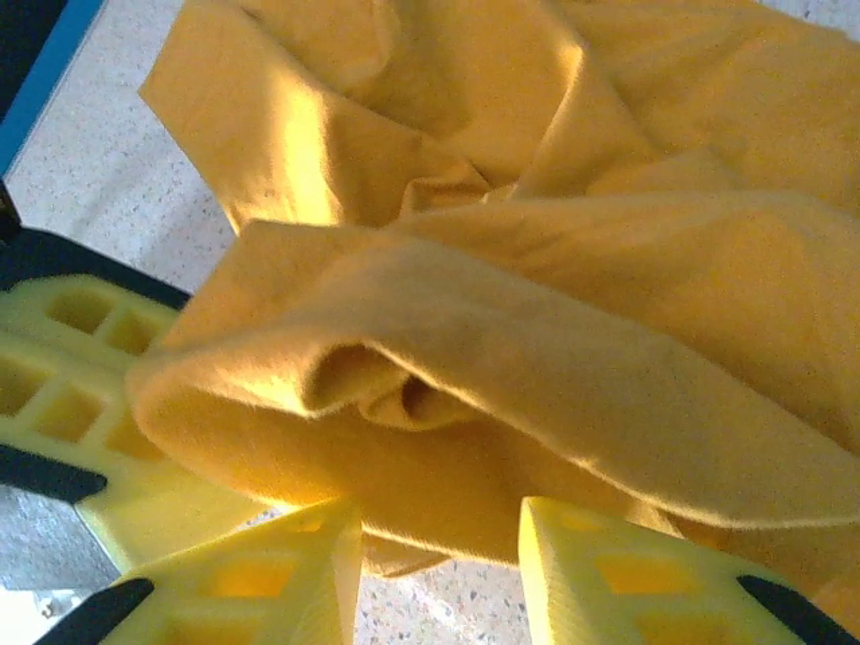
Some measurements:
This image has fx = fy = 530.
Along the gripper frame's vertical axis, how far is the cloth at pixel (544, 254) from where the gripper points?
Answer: 3.3 cm up.
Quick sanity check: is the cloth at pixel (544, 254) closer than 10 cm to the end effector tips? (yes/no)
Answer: Yes.
